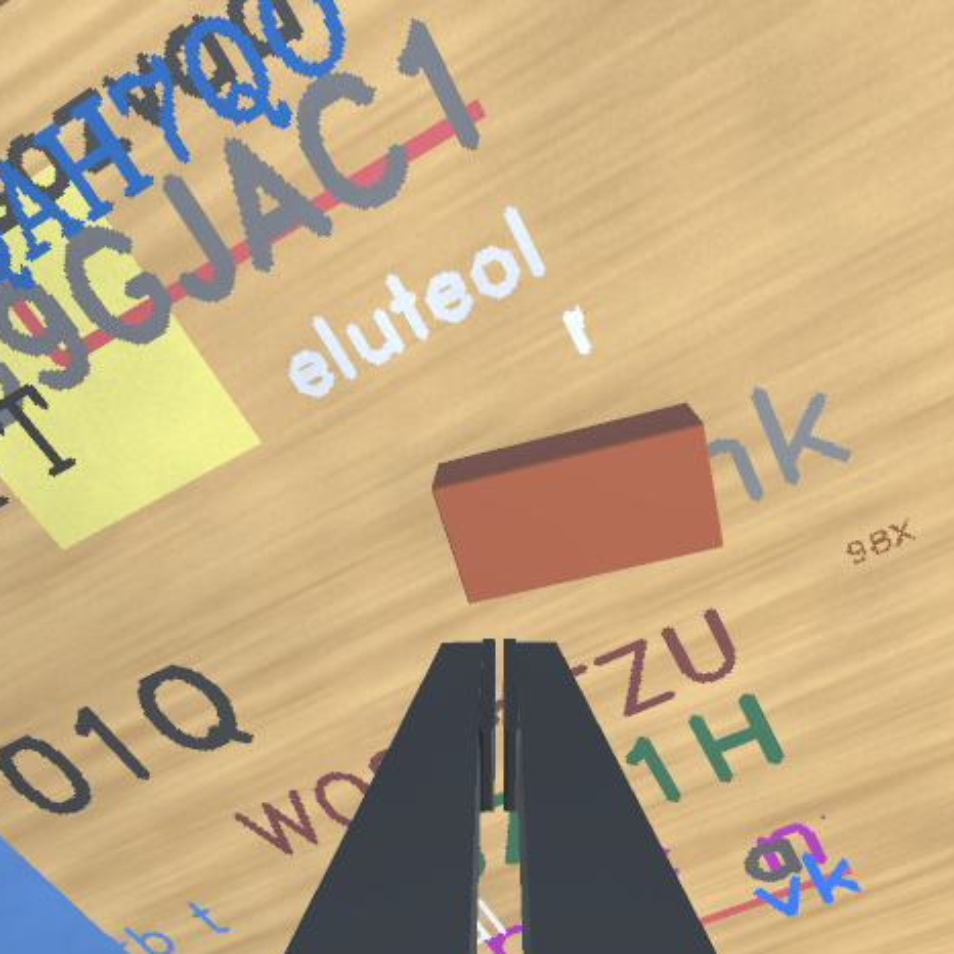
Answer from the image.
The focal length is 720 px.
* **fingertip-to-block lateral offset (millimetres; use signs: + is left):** -14
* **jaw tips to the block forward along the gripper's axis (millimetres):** 37
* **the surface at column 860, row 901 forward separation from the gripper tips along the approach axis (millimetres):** 52
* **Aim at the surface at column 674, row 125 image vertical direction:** up
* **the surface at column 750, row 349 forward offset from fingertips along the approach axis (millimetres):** 49
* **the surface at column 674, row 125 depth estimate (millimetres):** 115
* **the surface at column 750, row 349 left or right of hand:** right
